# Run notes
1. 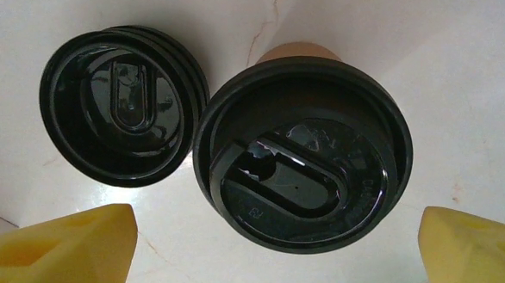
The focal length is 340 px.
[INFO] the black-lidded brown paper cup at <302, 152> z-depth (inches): 4.7
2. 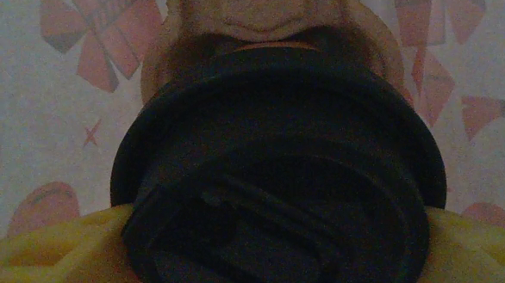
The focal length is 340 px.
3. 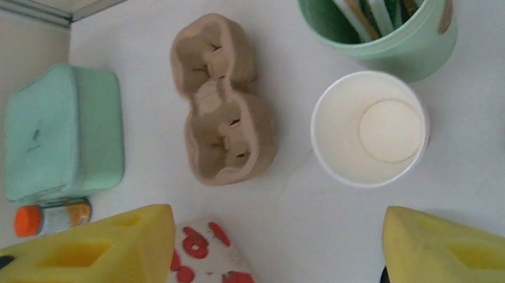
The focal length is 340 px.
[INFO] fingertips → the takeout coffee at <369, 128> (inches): 10.3
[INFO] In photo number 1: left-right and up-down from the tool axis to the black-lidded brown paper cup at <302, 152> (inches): 0.3 to the right and 0.1 up
